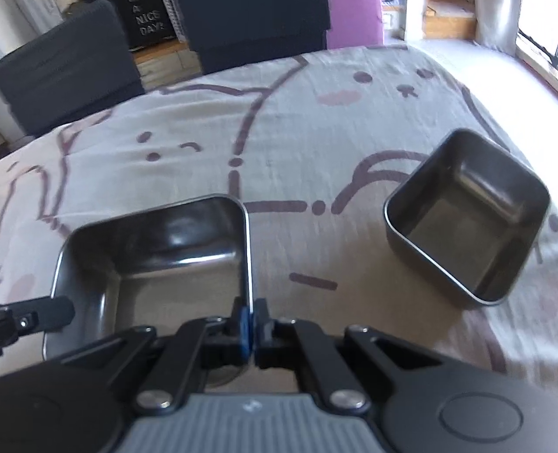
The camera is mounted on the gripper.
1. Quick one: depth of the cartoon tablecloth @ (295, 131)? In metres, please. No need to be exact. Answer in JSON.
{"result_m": 0.33}
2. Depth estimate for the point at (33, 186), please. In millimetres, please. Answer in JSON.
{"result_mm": 349}
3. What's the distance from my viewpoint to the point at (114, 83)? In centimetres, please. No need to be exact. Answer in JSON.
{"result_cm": 72}
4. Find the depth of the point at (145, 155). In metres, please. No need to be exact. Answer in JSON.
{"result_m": 0.34}
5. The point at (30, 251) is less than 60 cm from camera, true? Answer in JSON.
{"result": true}
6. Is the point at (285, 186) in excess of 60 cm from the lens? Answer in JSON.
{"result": false}
